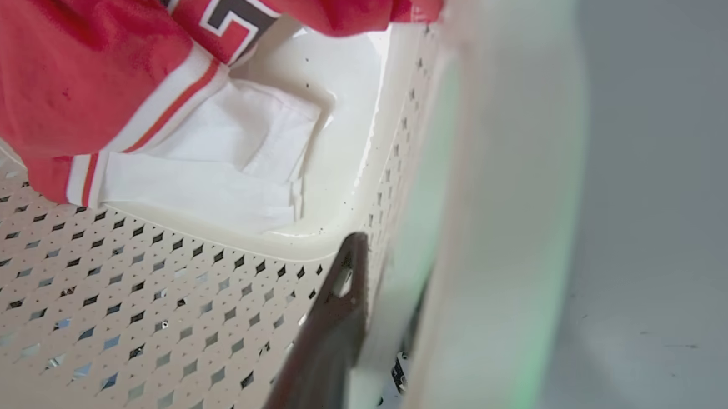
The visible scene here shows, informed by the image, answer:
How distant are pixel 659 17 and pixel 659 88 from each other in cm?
6.8

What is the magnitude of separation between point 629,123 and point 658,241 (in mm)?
145

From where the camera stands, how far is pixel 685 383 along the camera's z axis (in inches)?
20.31

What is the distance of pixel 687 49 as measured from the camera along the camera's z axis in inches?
14.37

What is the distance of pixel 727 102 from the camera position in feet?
1.242

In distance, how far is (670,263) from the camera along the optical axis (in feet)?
1.494

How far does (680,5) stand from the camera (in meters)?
0.343

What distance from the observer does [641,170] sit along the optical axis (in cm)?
42.3

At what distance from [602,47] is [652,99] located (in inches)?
2.93

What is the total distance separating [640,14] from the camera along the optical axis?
359 mm

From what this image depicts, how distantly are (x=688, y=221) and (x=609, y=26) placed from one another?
0.762 feet

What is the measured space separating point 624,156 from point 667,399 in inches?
14.44

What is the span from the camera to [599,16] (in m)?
0.367

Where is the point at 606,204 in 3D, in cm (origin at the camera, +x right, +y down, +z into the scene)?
(26.6, 0.0, 44.2)

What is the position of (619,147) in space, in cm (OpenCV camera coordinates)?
(26.3, -6.0, 41.6)

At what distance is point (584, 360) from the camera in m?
0.532

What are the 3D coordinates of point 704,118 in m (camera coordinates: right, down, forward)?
(0.335, -0.085, 0.391)
